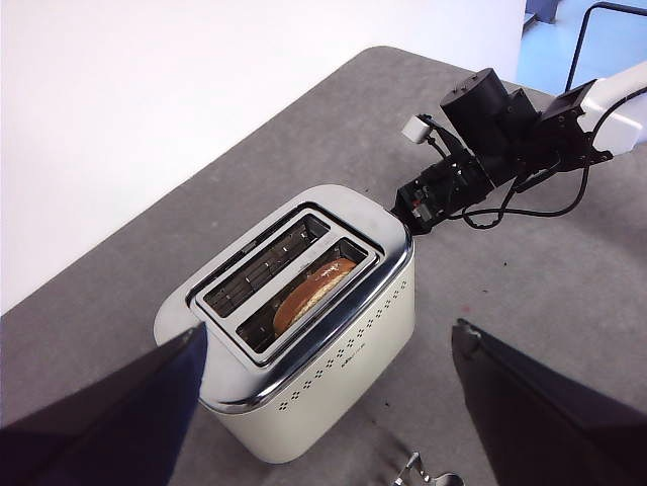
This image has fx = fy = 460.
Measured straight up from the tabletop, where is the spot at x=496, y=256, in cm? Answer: 0.0 cm
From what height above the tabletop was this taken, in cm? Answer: 52.9 cm
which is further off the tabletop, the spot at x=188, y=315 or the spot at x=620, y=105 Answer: the spot at x=620, y=105
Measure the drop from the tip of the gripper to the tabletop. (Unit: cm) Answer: 41.1 cm
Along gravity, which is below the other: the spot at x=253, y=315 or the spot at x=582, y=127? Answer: the spot at x=253, y=315
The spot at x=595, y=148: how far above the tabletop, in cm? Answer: 19.7 cm
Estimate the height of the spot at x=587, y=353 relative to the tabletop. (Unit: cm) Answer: 0.0 cm
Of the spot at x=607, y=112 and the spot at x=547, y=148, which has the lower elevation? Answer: the spot at x=547, y=148
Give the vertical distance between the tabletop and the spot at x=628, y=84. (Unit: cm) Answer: 25.7 cm
